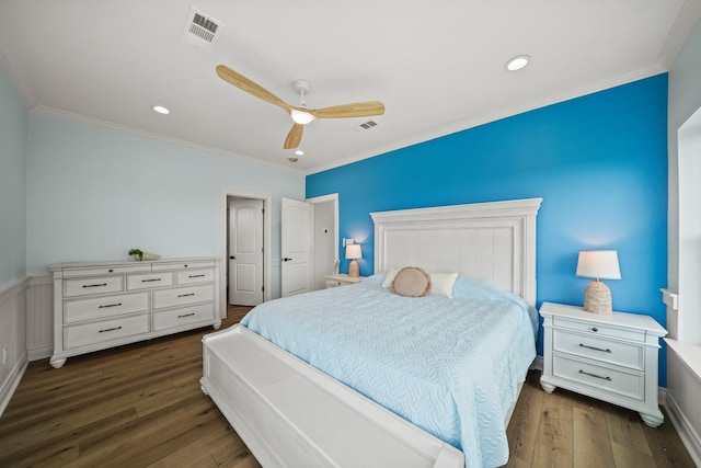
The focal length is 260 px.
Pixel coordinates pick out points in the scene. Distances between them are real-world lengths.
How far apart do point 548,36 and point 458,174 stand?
1515 mm

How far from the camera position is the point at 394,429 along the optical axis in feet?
3.66

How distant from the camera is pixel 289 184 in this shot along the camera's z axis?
496cm

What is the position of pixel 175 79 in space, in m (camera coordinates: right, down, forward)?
(-1.49, -1.32, 2.22)

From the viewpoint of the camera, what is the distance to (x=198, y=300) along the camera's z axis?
3477mm

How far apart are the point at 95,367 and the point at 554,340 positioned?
167 inches

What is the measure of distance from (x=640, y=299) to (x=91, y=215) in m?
5.48

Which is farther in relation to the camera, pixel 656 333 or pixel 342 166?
pixel 342 166

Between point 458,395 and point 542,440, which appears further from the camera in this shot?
point 542,440

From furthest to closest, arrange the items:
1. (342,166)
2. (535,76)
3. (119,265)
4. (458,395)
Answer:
1. (342,166)
2. (119,265)
3. (535,76)
4. (458,395)

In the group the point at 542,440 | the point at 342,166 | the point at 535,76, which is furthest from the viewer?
the point at 342,166

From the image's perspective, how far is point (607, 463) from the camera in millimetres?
1479

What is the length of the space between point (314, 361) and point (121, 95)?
302 cm

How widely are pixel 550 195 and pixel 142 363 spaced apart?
14.3 feet

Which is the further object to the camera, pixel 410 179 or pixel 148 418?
pixel 410 179

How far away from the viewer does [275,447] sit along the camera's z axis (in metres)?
1.38

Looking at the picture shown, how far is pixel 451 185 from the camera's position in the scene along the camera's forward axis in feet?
10.5

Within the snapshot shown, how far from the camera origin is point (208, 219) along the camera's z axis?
3.95 metres

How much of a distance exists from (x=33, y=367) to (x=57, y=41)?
2.96 m

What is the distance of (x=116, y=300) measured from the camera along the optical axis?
9.45 ft

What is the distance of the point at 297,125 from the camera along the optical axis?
2.35m

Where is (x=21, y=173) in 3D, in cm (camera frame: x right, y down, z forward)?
(-319, -58, 254)

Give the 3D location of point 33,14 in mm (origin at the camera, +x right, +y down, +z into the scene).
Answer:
(-1933, -1336, 1593)
